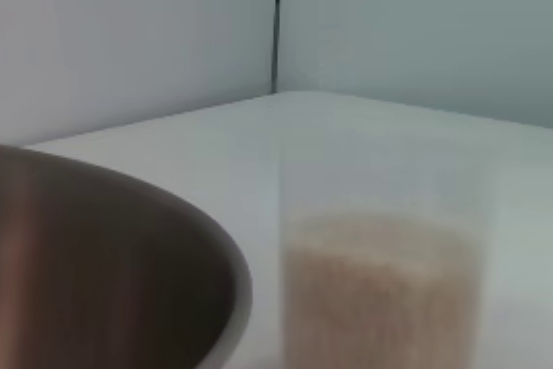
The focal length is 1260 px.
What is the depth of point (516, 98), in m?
0.889
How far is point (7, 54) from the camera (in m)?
0.684
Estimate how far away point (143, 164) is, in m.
0.679
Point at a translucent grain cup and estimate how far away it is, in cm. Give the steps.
Pixel: (386, 210)
Edges: (285, 267), (483, 274)
Apparent size = √((483 − 285)² + (274 − 267)²) = 198 px
Actual size ≈ 6.0 cm
Distance = focal length × actual size ÷ apparent size = 1260 × 6.0 ÷ 198 = 38.2 cm
